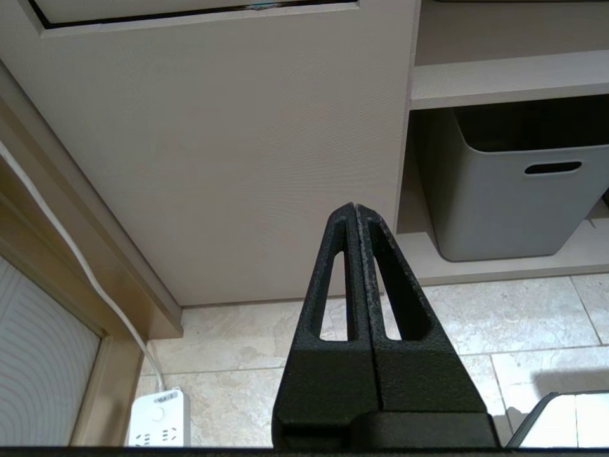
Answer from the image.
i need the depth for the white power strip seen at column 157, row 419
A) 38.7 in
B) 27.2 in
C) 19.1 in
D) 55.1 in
B
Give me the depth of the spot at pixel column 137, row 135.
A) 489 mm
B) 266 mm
A
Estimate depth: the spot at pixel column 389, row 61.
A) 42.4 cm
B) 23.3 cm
A
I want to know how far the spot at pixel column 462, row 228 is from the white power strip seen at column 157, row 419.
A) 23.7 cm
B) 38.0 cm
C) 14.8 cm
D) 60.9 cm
D
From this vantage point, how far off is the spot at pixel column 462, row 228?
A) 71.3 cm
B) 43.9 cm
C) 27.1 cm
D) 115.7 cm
A
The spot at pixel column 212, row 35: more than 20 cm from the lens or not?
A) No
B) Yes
B
